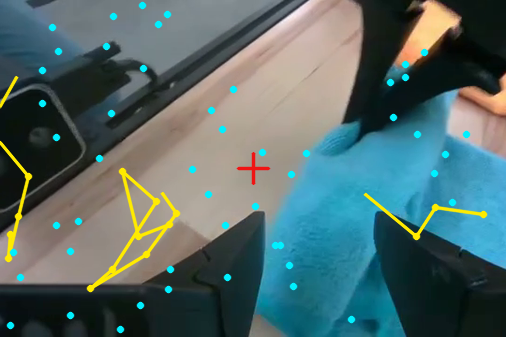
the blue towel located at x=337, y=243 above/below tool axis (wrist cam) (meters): down by 0.018
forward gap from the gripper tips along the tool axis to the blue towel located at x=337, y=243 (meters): 0.012
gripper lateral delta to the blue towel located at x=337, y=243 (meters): right by 0.008
